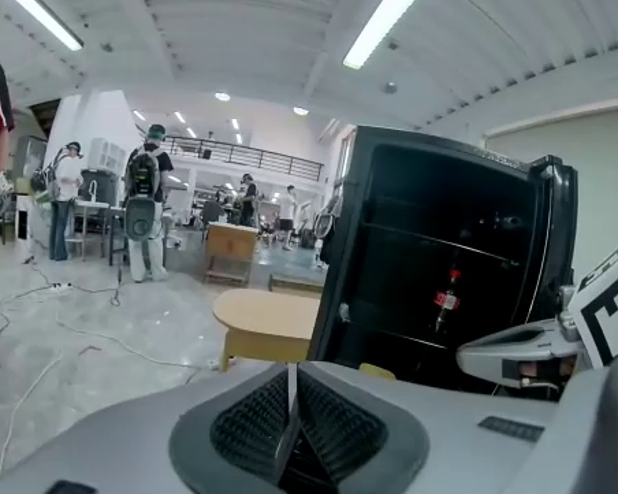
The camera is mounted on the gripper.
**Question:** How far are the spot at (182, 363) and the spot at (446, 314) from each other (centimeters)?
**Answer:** 128.3 centimeters

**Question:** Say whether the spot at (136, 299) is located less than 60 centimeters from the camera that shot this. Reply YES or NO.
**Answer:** NO

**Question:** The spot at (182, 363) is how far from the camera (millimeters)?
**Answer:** 958 millimeters

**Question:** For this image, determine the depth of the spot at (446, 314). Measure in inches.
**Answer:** 17.5 inches

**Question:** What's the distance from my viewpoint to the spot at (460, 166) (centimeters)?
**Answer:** 31.2 centimeters

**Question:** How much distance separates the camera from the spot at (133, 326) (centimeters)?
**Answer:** 111.6 centimeters

